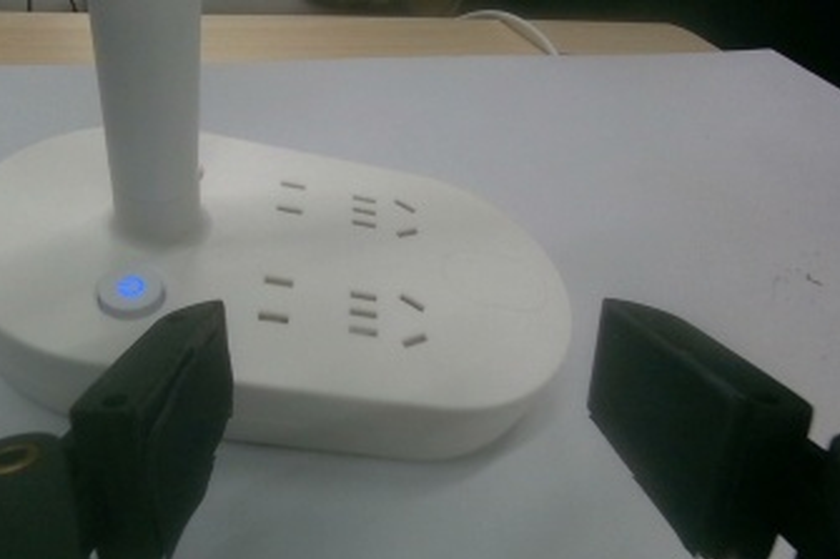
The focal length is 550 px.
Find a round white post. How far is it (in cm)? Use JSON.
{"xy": [146, 31], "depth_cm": 10.8}
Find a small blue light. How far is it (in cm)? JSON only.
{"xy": [131, 284], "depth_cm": 13.6}
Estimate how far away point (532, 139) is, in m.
0.30
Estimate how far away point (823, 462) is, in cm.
6.5
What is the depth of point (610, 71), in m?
0.40
